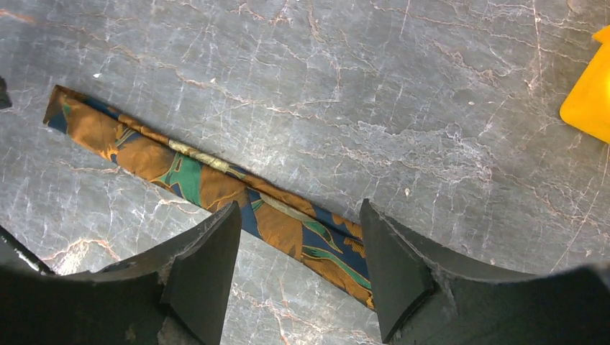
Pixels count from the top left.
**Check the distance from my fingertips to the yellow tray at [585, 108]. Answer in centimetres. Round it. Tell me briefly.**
Around 17 cm, I'd say.

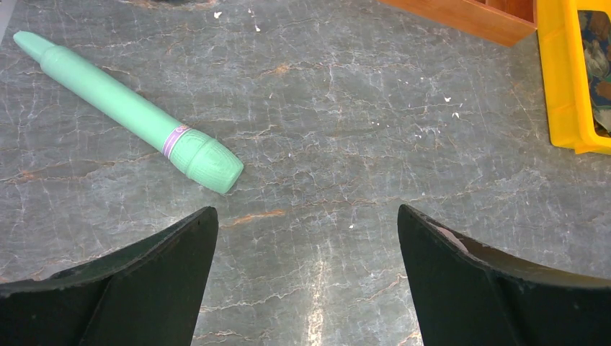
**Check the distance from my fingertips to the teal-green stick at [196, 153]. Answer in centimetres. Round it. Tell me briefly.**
Around 17 cm, I'd say.

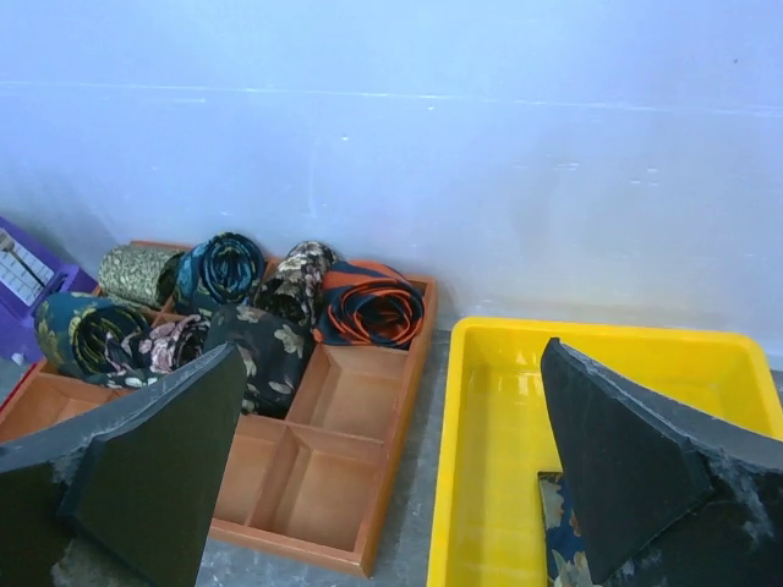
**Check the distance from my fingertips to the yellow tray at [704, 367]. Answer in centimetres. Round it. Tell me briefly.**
Around 39 cm, I'd say.

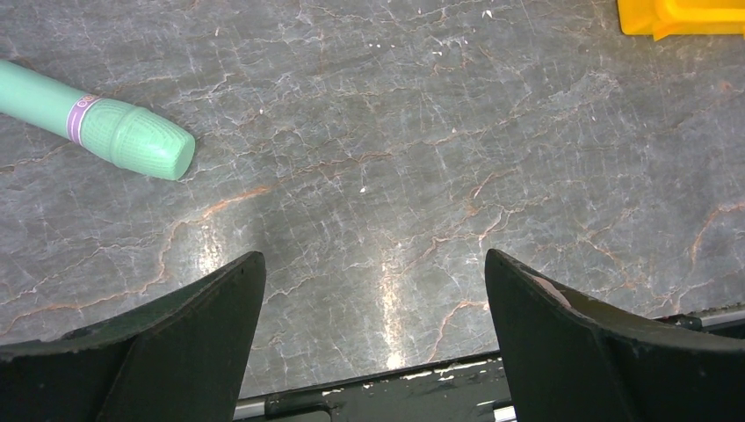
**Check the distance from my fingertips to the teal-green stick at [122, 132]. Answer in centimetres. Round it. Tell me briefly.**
Around 20 cm, I'd say.

